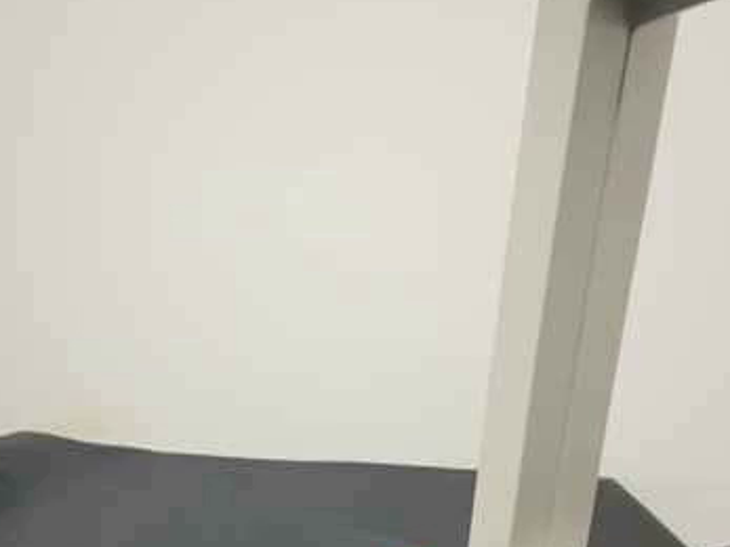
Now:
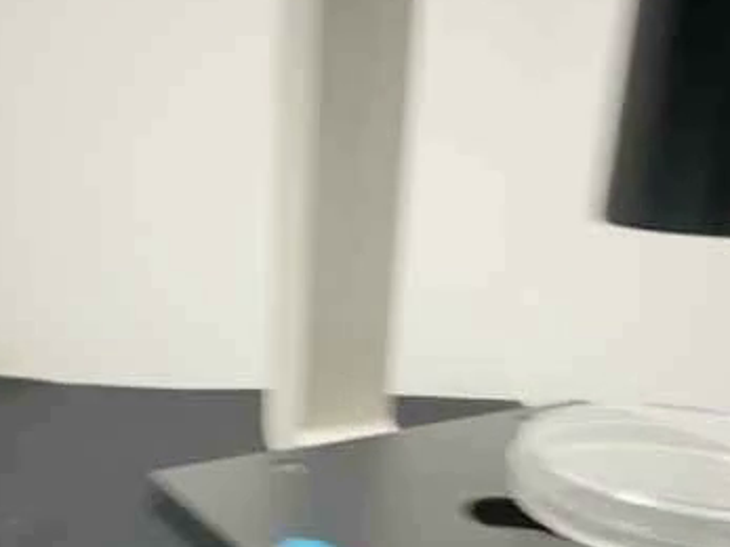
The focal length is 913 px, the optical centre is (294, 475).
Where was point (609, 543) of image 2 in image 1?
out of view
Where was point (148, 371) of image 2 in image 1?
[241, 445]
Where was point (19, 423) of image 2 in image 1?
[129, 500]
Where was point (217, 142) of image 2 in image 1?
[320, 229]
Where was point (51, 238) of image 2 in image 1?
[155, 318]
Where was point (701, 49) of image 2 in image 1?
out of view
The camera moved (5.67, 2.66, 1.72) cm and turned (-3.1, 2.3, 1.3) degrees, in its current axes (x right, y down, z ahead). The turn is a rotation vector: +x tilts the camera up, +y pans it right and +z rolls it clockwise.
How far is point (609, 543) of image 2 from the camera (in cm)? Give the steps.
Same point in image 1: out of view, so can't triangulate
Estimated depth: about 21.3 cm
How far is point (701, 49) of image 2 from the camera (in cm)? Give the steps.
Same point in image 1: out of view, so can't triangulate
Estimated depth: about 17.4 cm
